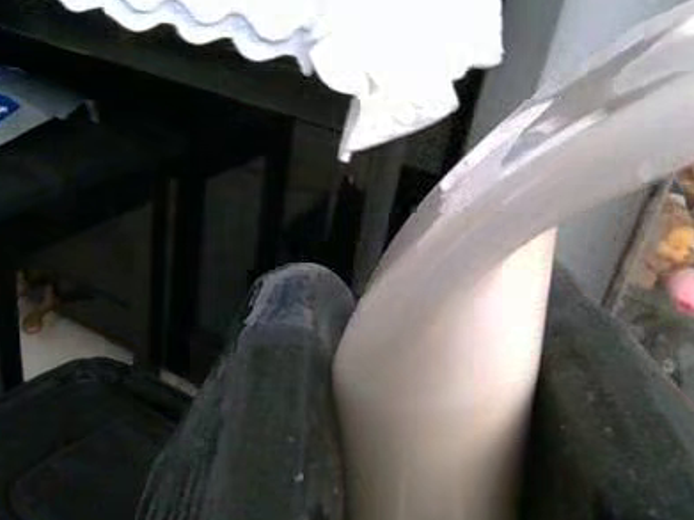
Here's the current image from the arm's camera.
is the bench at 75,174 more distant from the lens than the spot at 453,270 yes
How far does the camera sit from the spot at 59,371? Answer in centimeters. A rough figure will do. approximately 84 cm
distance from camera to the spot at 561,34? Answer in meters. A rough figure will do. approximately 1.05 m
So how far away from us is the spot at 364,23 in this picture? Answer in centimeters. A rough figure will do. approximately 47 cm
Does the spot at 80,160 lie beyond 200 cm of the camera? no
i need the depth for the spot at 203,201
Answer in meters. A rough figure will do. approximately 0.98 m
